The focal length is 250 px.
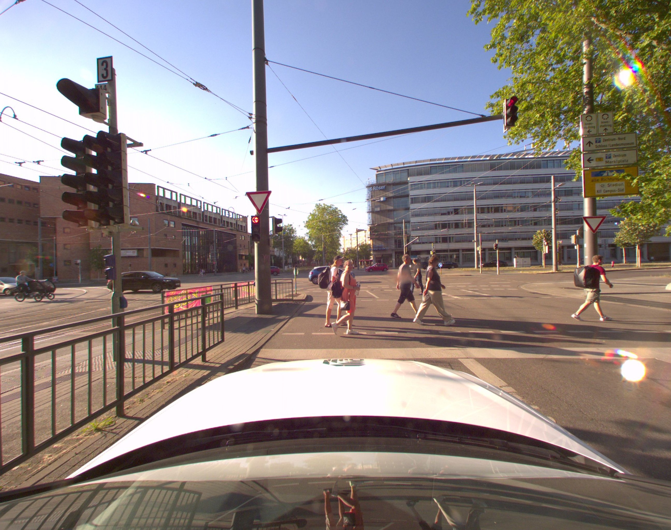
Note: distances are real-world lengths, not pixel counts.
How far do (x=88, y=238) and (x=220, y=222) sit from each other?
29.7 meters

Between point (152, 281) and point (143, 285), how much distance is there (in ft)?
1.92

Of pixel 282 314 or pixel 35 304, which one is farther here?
pixel 35 304

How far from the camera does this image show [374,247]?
214 ft

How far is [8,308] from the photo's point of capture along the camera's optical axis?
469 inches

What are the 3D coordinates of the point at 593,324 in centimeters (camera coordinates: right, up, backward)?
(617, -145, -612)

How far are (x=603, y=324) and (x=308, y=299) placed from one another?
9.44 metres

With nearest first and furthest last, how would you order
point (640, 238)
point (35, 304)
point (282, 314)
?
point (282, 314) < point (35, 304) < point (640, 238)

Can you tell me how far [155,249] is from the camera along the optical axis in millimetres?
56574

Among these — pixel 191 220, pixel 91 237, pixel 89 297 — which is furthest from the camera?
pixel 191 220

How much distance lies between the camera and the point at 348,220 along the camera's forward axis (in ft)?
248

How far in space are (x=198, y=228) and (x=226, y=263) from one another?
12.1 meters

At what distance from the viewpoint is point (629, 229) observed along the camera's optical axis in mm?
27012

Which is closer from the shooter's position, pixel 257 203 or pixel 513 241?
pixel 257 203

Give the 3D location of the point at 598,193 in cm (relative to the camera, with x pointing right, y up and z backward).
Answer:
(1094, 295, -1063)

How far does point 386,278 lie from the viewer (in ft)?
84.3

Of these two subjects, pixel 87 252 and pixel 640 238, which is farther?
pixel 87 252

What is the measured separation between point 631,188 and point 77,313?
23224 mm

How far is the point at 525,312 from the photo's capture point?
7.61 metres

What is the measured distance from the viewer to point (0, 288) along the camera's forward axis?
1939 centimetres

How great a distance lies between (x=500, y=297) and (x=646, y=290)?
257 inches

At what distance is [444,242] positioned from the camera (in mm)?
59467

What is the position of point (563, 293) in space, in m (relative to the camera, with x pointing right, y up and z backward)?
(10.46, -1.39, -11.75)
